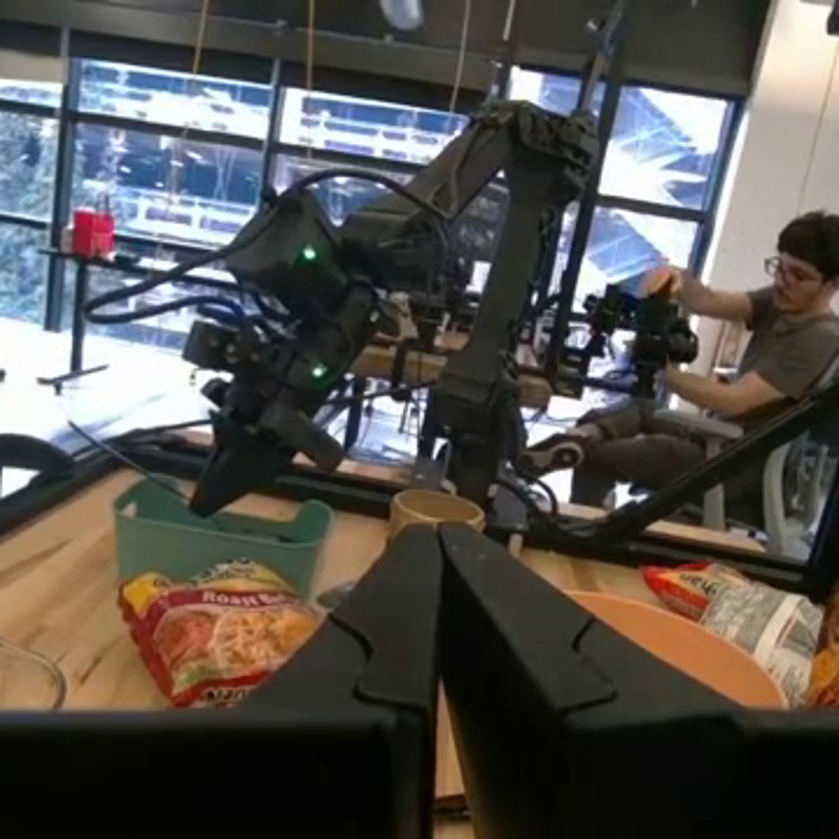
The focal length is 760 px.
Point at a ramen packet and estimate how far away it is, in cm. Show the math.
Position in the image: (222, 625)
Edge pixels: (145, 659), (293, 590)
Size in the image = √((293 - 145)² + (659 - 590)²) = 163 px
Physical size ≈ 9.8 cm
Depth = focal length × physical size / size in the image = 760 × 9.8 / 163 = 45.7 cm
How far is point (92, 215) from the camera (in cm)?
405.5
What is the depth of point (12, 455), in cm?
69.2
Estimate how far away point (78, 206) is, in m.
4.398
